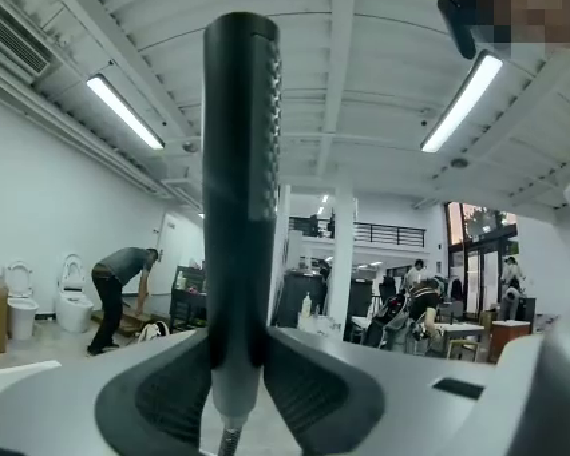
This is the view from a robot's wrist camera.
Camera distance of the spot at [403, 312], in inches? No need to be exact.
72
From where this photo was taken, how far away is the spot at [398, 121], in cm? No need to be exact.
195
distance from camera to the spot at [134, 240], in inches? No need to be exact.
121
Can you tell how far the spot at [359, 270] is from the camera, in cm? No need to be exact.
806
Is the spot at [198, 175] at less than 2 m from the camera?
no
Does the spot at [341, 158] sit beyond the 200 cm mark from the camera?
yes
